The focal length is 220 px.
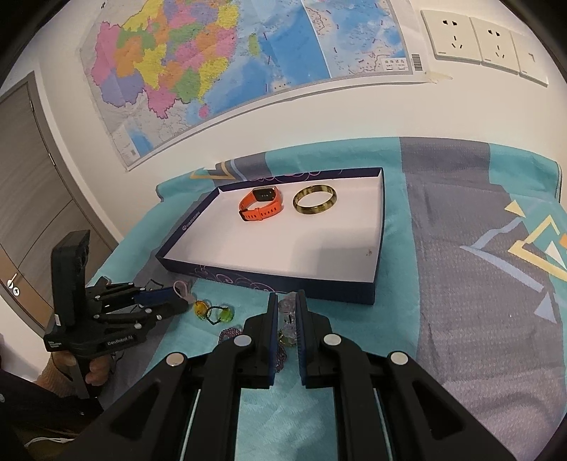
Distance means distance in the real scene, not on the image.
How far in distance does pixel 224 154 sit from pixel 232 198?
14.5 cm

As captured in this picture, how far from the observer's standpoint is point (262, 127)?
38.0 cm

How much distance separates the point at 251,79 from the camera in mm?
309

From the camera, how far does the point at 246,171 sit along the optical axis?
0.446 metres

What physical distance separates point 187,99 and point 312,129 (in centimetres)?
29.2

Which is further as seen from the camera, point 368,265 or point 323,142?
point 323,142

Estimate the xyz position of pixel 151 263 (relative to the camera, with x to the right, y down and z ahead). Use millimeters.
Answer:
(-240, 33, 338)

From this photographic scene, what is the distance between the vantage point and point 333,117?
318mm

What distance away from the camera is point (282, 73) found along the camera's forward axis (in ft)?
0.938

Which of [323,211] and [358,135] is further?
[358,135]

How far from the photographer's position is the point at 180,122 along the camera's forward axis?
1.395ft

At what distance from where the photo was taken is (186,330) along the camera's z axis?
21.0 cm

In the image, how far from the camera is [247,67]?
290 millimetres

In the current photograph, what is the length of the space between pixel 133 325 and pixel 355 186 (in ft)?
1.038

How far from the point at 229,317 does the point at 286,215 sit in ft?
0.521

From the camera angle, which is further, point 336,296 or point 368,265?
point 368,265

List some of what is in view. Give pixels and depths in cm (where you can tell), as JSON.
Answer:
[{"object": "clear bead bracelet", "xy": [288, 312]}, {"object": "map", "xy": [213, 64], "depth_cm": 29.6}]

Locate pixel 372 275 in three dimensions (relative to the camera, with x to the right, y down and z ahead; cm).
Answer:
(8.0, 2.7, 18.7)
